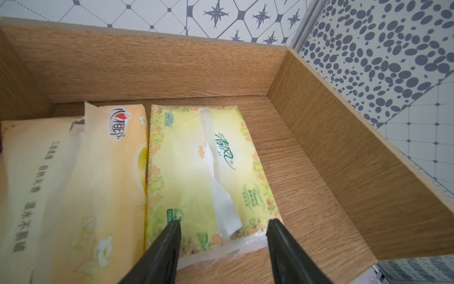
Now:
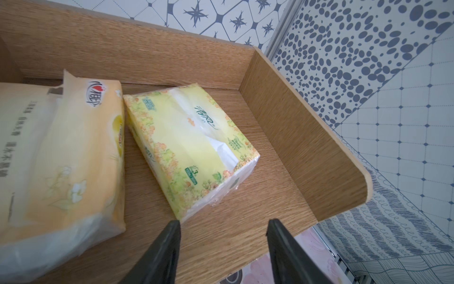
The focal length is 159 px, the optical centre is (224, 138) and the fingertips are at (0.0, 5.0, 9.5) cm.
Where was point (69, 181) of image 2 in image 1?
[95, 237]
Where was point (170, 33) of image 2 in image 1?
[193, 43]
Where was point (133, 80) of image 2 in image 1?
[156, 95]
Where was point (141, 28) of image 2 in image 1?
[163, 40]
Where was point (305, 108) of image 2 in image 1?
[359, 121]
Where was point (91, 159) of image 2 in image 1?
[117, 208]
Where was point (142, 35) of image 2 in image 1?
[164, 48]
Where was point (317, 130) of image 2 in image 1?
[378, 150]
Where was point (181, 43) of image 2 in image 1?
[205, 52]
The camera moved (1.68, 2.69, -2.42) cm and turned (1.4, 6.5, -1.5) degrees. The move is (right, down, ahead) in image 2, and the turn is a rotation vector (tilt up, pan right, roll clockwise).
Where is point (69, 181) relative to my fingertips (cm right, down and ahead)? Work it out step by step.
Same point in image 1: (95, 237)
Lens distortion: small
With the camera's turn undone = (95, 237) rotated by (-1.4, -6.5, 1.5) degrees = (56, 250)
Shift in y = 250 - 181 = 69 px
Pixels from centre = 250 - 138 = 112 px
Depth = (focal length × move down - pixels from centre × move ahead) / shift = (159 × 2.69 - 112 × (-2.42)) / 69 = (427.71 - (-271.04)) / 69 = 698.75 / 69 = 10.1 cm
Right of the camera = (x - centre x) × depth / focal length = (69 - 224) × 10.1 / 159 = -9.8 cm
Down from the camera = (y - centre y) × depth / focal length = (181 - 138) × 10.1 / 159 = 2.7 cm
Offset = (right, down, depth) - fingertips = (-9.8, 2.7, 10.1) - (0.0, 5.0, 9.5) = (-9.8, -2.3, 0.6) cm
Would the fingertips close on that exact spot? no
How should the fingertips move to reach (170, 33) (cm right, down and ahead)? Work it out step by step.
Same point in image 1: (193, 43)
Lens distortion: small, but non-square pixels can throw off triangulation
Estimated depth ≈ 20.7 cm
Right of the camera ≈ -7.0 cm
Down from the camera ≈ -12.7 cm
Offset = (right, down, depth) - fingertips = (-7.0, -12.7, 20.7) - (0.0, 5.0, 9.5) = (-7.0, -17.7, 11.2) cm
Would the fingertips close on that exact spot? no
